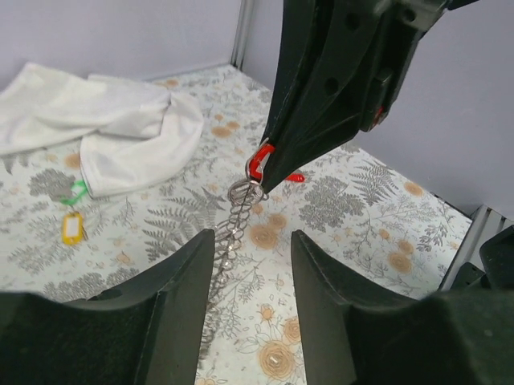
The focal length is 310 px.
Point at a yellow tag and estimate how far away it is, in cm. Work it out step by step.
Pixel: (74, 220)
Opposite edges: (63, 228), (83, 228)
Span in pixels = 83 − 63 = 20 px
Physical span ≈ 2.4 cm
Distance from the camera = focal length × physical span / span in pixels = 310 × 2.4 / 20 = 37.2 cm
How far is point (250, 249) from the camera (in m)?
0.443
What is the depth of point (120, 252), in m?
0.394
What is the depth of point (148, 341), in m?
0.064
